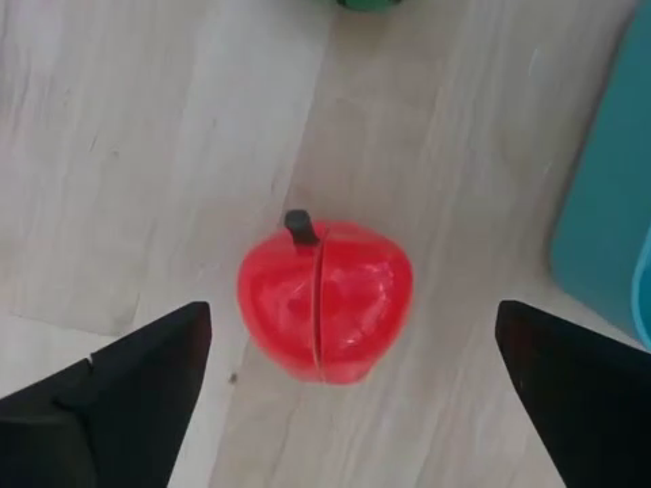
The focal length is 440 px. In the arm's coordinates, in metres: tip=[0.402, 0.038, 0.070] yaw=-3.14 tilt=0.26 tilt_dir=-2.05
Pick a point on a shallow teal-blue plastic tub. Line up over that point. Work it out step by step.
Shallow teal-blue plastic tub: at (638, 174)
Spot straight below the gripper: (341, 301)
Error right in the picture ~ 0.100 m
Error up in the picture ~ 0.039 m
Picture right, in the arm's axes = (cos(yaw), sin(yaw)) = (cos(-3.14), sin(-3.14)) = (-1.000, -0.002)
Picture up, in the arm's axes = (-sin(yaw), cos(yaw)) = (0.002, -1.000)
Move = error right * picture right + error up * picture up = 0.100 * (-1.000, -0.002) + 0.039 * (0.002, -1.000) = (-0.100, -0.039) m
Goal = tip + move = (0.402, 0.038) + (-0.100, -0.039) = (0.302, -0.001) m
Length of the move = sqrt((-0.100)**2 + (-0.039)**2) = 0.107 m
Lined up already (within 0.02 m)? 0.107 >= 0.02, so no
